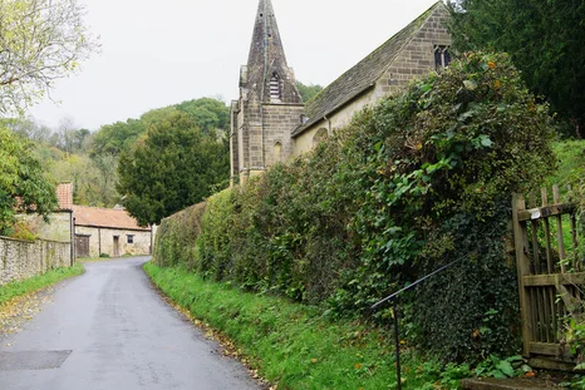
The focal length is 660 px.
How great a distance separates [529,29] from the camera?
1562 cm

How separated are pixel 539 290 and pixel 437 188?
159cm

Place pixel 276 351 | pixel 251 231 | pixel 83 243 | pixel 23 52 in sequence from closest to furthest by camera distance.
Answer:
pixel 276 351, pixel 23 52, pixel 251 231, pixel 83 243

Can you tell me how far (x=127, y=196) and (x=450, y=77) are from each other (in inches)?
1953

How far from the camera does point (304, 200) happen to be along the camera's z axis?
40.1 feet

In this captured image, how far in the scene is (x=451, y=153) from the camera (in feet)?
22.5

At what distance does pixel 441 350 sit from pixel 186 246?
863 inches

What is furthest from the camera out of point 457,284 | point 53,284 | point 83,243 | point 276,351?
point 83,243

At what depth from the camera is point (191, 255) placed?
2631cm

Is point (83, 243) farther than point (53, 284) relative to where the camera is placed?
Yes

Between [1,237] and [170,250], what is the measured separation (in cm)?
1079

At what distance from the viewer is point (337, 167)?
34.2ft

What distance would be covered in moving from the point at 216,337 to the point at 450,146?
760cm

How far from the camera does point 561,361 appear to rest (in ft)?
19.0

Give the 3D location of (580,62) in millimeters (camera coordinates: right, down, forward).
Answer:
(6777, -3132, 15546)

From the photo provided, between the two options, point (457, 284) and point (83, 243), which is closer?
point (457, 284)

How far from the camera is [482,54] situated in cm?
715

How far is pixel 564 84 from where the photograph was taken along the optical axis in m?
16.3

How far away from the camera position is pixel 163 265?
3538 centimetres

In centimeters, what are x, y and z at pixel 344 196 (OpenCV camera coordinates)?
(77, 2, 976)

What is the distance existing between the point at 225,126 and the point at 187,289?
5812 centimetres

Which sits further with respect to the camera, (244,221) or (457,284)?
(244,221)

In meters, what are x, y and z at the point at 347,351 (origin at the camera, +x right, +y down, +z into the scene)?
(0.68, 1.96, 8.33)
